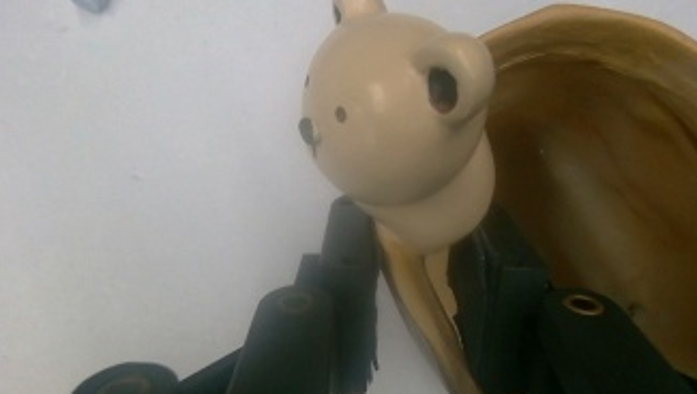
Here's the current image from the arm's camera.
In this image, the depth of the tan wooden bowl at pixel (629, 176) is roughly 11.8 cm.
The spot at pixel (168, 43) is at a depth of 18.5 cm.
Along the camera's viewing axis, the spot at pixel (213, 288) is 16.2 cm out.
From the lens, the spot at pixel (110, 337) is about 16.3 cm away.
The real-world distance between the spot at pixel (168, 43) and the tan wooden bowl at pixel (629, 176) is approximately 16.6 cm.
The difference in camera distance, the spot at pixel (251, 180) minus the spot at pixel (537, 283), is 9.3 cm.
Of the two, the spot at pixel (245, 71) and the spot at pixel (352, 313), the farther is the spot at pixel (245, 71).
The actual distance between the spot at pixel (537, 283) and the spot at pixel (352, 313) is close to 3.1 cm.
